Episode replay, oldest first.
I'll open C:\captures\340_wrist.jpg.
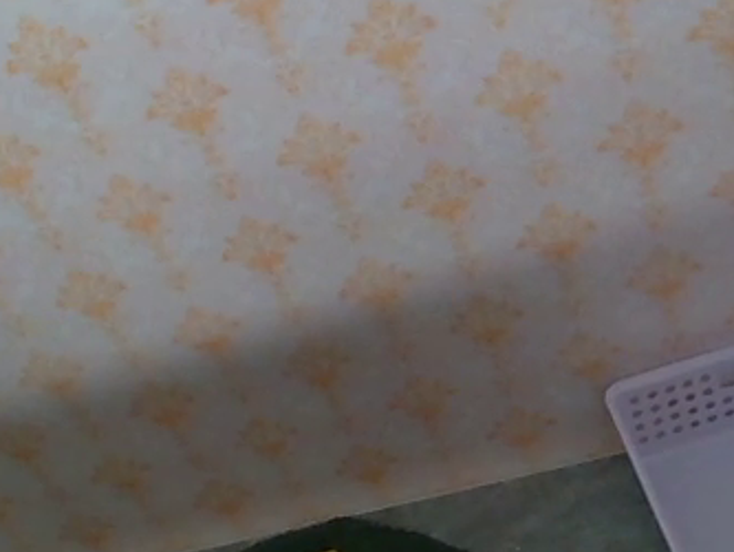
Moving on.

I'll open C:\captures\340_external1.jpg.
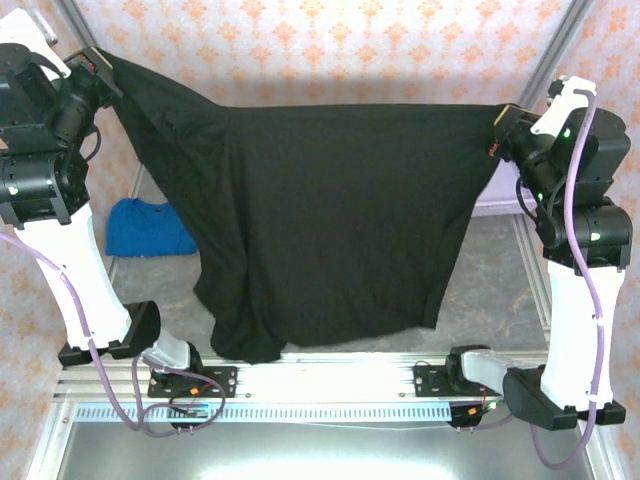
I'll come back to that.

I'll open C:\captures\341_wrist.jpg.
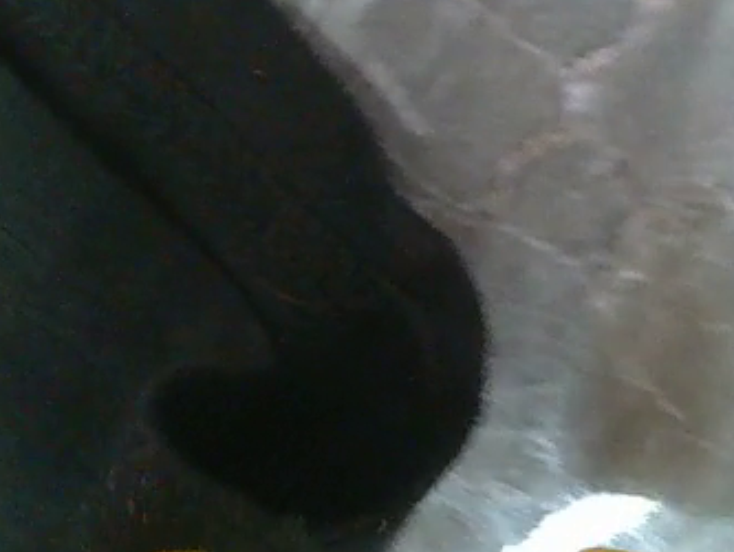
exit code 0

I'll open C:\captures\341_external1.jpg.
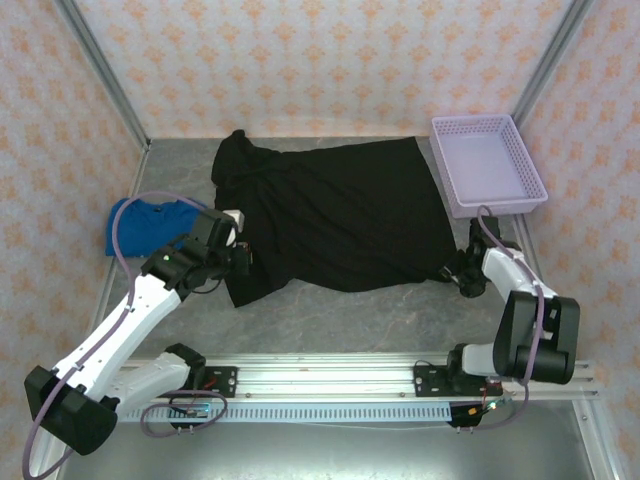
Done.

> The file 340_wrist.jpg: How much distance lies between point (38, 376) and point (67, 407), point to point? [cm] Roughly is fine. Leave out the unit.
4
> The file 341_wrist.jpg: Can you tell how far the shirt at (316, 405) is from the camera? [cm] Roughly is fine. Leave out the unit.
11
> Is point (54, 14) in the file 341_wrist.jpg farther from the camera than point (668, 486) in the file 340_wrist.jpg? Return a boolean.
false
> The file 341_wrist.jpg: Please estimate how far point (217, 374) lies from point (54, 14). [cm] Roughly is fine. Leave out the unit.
5
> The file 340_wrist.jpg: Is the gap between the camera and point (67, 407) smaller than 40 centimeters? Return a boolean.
false
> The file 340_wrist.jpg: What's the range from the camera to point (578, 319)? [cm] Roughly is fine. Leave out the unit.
68
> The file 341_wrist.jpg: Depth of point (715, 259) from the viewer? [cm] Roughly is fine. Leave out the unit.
9
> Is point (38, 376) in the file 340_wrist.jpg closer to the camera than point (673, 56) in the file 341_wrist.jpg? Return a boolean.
false
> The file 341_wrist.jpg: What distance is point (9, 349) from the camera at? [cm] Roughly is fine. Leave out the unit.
11
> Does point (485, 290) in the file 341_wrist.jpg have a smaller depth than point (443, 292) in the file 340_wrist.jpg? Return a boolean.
true
